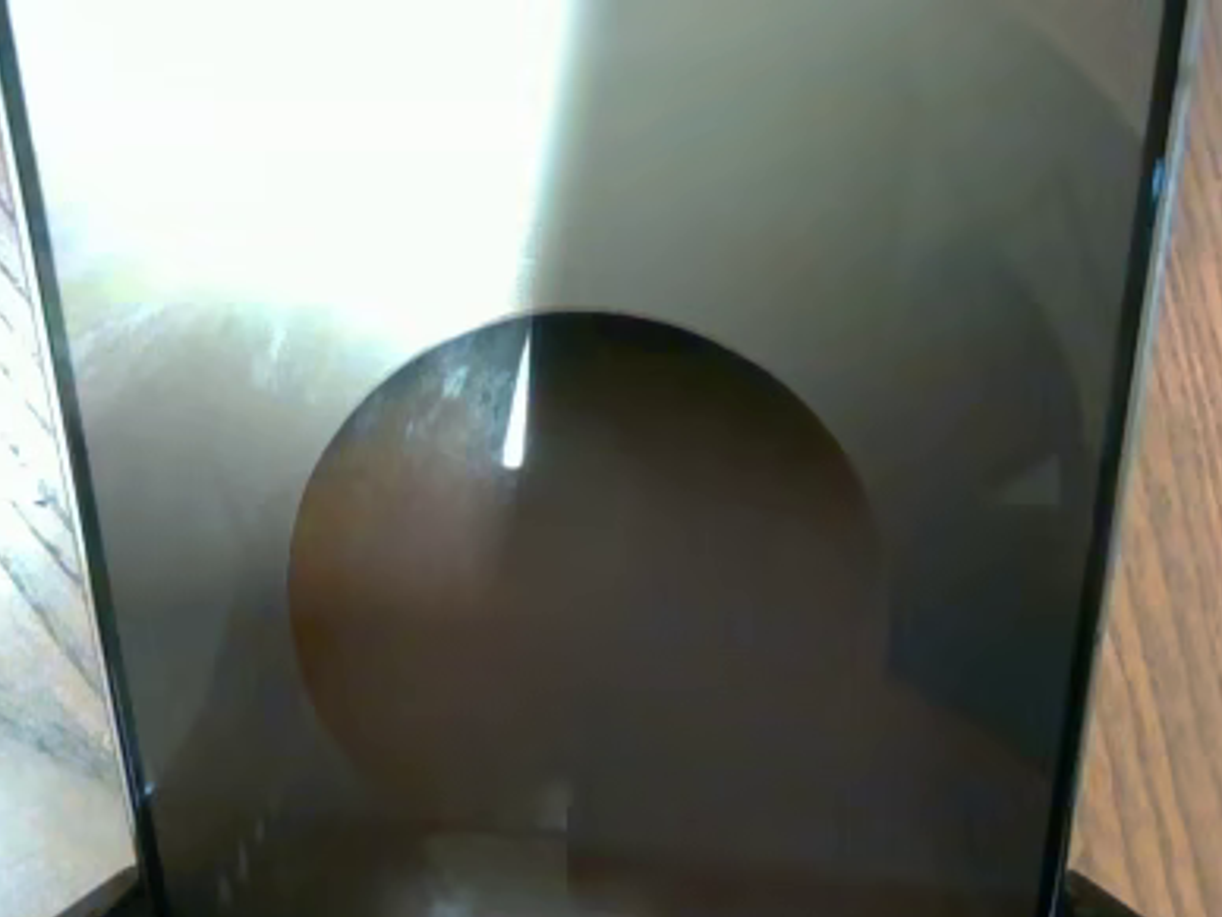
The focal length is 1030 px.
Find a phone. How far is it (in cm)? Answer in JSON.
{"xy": [599, 310], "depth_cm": 7.0}
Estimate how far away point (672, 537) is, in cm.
7.6
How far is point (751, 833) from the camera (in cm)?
8.4
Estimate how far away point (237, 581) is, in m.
0.078
